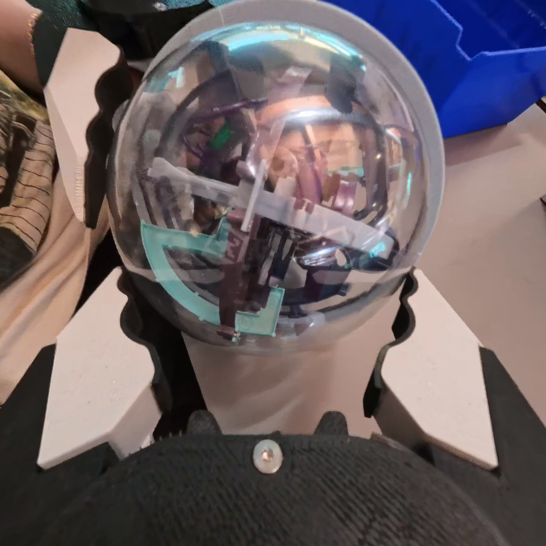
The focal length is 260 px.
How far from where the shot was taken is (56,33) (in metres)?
0.12

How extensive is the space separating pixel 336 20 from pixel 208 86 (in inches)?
1.95

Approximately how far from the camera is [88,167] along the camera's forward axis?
0.10 metres

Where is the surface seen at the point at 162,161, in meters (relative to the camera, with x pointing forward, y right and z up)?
(0.089, -0.038, 0.039)

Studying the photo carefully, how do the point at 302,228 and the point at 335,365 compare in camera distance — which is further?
the point at 335,365

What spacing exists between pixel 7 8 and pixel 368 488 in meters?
0.42

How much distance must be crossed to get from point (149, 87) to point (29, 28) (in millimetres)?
271

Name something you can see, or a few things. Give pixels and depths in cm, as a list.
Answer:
- blue bin (457, 39): 23.1 cm
- maze ball (276, 171): 8.4 cm

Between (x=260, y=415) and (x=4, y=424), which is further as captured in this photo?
(x=260, y=415)

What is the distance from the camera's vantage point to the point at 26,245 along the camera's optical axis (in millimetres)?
220

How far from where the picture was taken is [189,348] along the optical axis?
7.45 inches

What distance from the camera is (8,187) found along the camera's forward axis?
0.21 meters

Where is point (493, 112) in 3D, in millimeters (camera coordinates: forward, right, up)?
(318, 264, 193)

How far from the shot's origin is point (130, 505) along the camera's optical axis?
42 millimetres

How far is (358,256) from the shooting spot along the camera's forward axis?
0.09 meters

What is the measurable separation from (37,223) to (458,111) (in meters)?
0.44

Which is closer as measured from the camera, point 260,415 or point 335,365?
point 260,415

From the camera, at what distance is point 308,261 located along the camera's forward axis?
0.09 m
